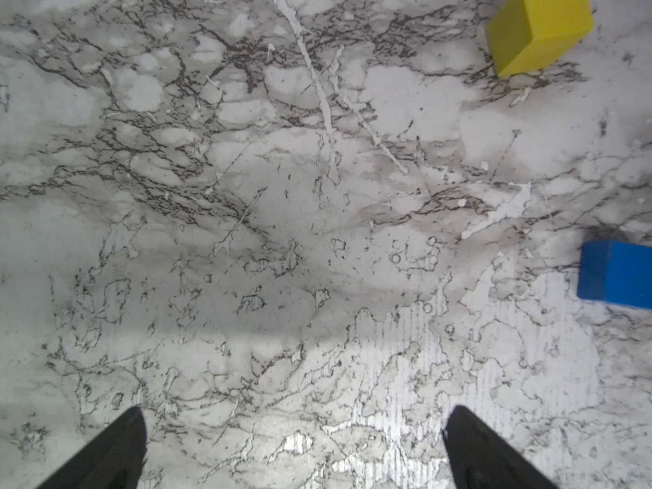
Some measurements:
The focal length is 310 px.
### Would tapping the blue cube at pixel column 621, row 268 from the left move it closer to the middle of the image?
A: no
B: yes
A

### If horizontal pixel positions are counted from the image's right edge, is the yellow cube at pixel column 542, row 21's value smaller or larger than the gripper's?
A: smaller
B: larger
A

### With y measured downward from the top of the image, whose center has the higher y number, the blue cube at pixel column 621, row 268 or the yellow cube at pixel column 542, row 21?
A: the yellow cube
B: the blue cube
B

